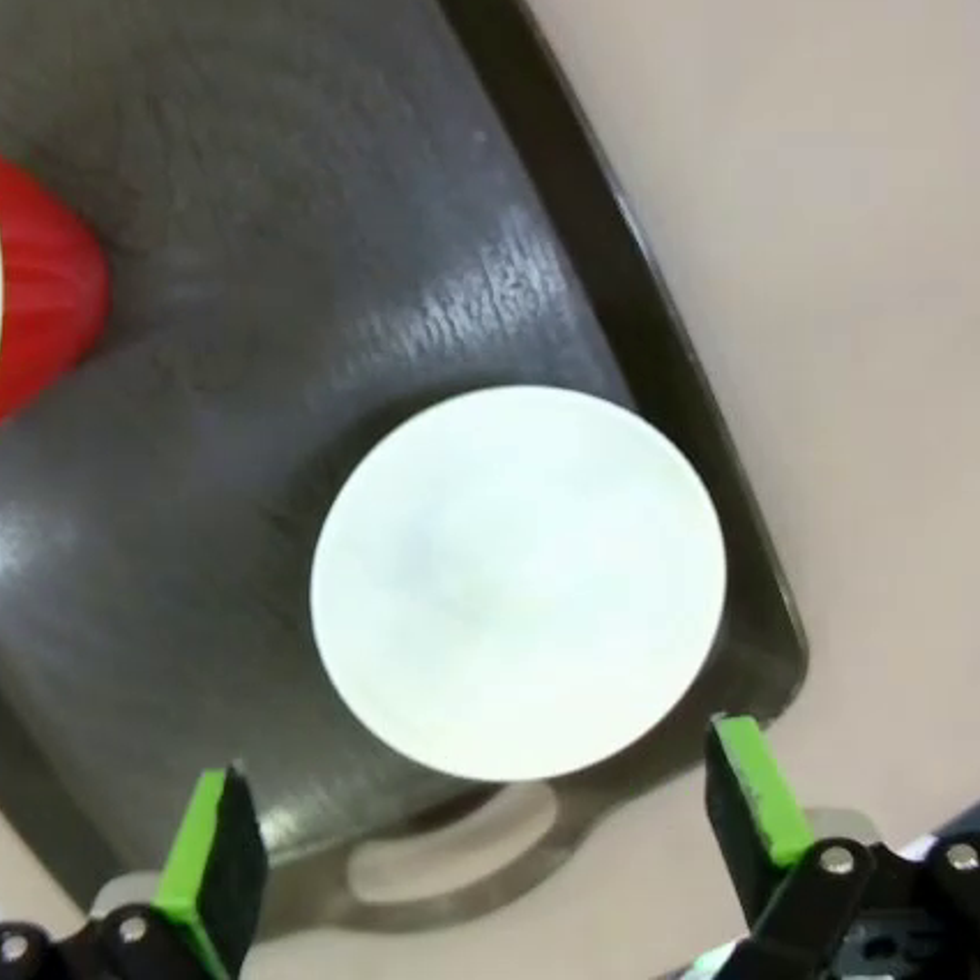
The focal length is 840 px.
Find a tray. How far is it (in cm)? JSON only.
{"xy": [284, 81], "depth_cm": 23.8}
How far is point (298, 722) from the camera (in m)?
0.276
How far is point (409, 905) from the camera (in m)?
0.268
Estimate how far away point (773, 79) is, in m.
0.246
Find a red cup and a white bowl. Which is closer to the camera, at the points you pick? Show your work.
Red cup: pixel (58, 287), depth ≈ 19.6 cm
White bowl: pixel (519, 570), depth ≈ 21.6 cm
Compare the depths: 19.6 < 21.6
Closer: red cup
